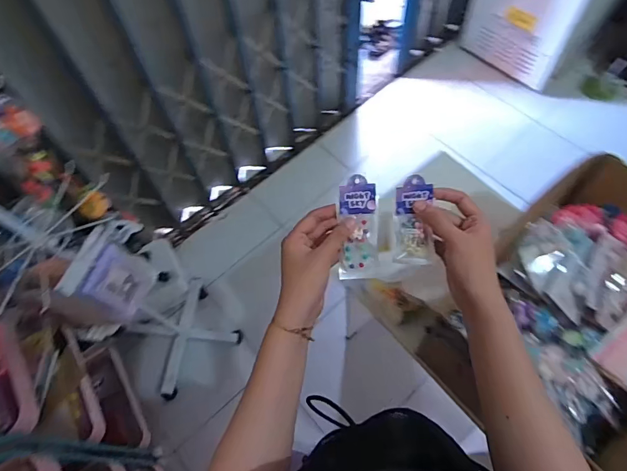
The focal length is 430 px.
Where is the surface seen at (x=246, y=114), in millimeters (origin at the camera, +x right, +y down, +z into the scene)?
(-241, -437, 1546)

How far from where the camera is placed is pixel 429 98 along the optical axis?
6.476 feet

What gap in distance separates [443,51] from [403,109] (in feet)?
1.630

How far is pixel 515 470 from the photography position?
41.0 cm

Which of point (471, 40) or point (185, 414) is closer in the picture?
point (185, 414)

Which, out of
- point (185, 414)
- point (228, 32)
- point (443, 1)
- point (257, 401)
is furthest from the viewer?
point (443, 1)

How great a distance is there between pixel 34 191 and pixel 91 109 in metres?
0.366

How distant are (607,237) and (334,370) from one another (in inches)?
40.08

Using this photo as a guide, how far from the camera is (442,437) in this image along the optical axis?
0.449 m

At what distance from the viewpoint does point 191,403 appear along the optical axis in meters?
1.432

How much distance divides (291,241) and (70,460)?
0.906 metres

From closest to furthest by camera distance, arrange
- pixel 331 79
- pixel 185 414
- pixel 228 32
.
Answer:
pixel 228 32 < pixel 185 414 < pixel 331 79

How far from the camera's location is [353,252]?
0.505 meters

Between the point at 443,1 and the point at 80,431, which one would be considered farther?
the point at 443,1

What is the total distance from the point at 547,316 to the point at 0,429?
0.991 meters

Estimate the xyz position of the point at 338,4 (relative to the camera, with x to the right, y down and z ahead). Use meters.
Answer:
(0.087, -0.810, 1.503)

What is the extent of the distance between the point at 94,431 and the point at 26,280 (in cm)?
42.7

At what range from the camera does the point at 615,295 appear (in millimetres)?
674

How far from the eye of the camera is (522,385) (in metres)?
0.427

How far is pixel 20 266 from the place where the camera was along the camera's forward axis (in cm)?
90.3

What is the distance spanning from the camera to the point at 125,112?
1200 millimetres

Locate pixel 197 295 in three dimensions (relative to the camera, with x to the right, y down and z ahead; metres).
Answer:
(-0.425, 0.218, 1.566)

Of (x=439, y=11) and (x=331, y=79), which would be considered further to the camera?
(x=439, y=11)
